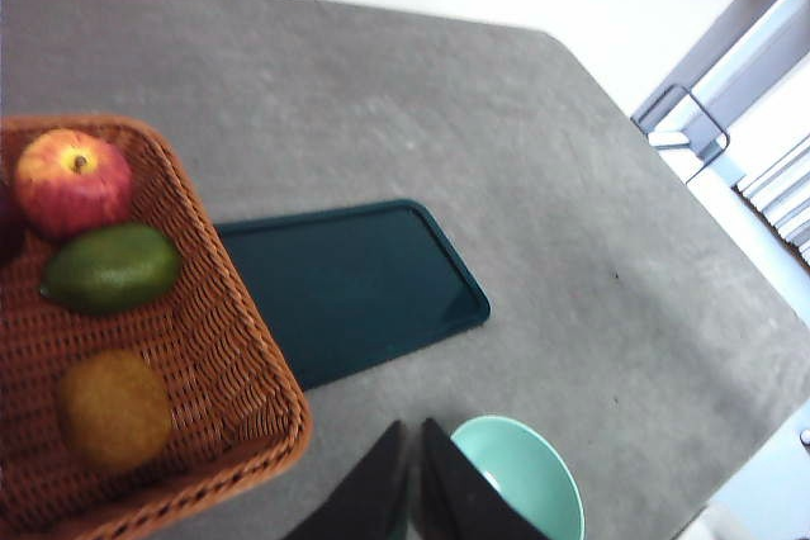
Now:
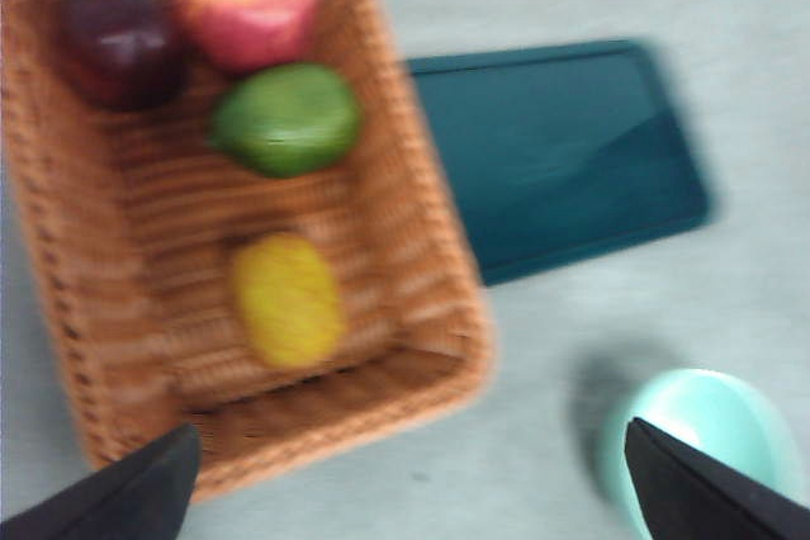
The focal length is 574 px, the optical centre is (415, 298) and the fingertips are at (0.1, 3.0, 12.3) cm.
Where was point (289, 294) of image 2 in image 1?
[118, 393]
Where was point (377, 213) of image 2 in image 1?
[200, 335]
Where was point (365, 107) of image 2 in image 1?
[185, 250]
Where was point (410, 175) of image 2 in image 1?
[226, 297]
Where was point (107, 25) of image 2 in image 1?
out of view
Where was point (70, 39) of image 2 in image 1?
out of view
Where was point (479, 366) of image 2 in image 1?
[297, 431]
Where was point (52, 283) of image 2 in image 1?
out of view
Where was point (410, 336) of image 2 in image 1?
[238, 431]
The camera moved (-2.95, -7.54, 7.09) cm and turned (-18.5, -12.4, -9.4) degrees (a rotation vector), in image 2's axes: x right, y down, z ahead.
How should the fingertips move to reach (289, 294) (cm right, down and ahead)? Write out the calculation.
Match in image 1: (118, 393)
Lens distortion: small
With the camera's turn undone = (118, 393) rotated by (18.5, 12.4, 9.4) degrees = (264, 169)
Parallax in y = 169 - 294 = -125 px
Pixels from centre = 169 - 298 = -129 px
Depth = (focal length · move down - pixels from centre · move ahead) / parallax = (574 · (-7.54) - (-129) · 7.09) / (-125) = (-4327.96 - (-914.61)) / (-125) = -3413.35 / (-125) = 27.3 cm
Right of the camera = (x - centre x) · depth / focal length = (289 - 415) · 27.3 / 574 = -6.0 cm
Down from the camera = (y - centre y) · depth / focal length = (294 - 298) · 27.3 / 574 = -0.2 cm
Offset = (right, down, depth) - fingertips = (-6.0, -0.2, 27.3) - (0.1, 3.0, 12.3) = (-6.1, -3.2, 15.0) cm
Between the fingers? no
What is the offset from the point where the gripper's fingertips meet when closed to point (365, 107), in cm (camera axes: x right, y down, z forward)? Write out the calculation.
Match in image 1: (185, 250)
Lens distortion: small
With the camera's turn undone = (185, 250) rotated by (18.5, 12.4, 9.4) degrees = (333, 31)
Parallax in y = 31 - 107 = -76 px
Pixels from centre = 31 - 298 = -267 px
Depth = (focal length · move down - pixels from centre · move ahead) / parallax = (574 · (-7.54) - (-267) · 7.09) / (-76) = (-4327.96 - (-1893.03)) / (-76) = -2434.93 / (-76) = 32.0 cm
Right of the camera = (x - centre x) · depth / focal length = (365 - 415) · 32.0 / 574 = -2.8 cm
Down from the camera = (y - centre y) · depth / focal length = (107 - 298) · 32.0 / 574 = -10.6 cm
Offset = (right, down, depth) - fingertips = (-2.8, -10.6, 32.0) - (0.1, 3.0, 12.3) = (-2.9, -13.6, 19.7) cm
Between the fingers? no
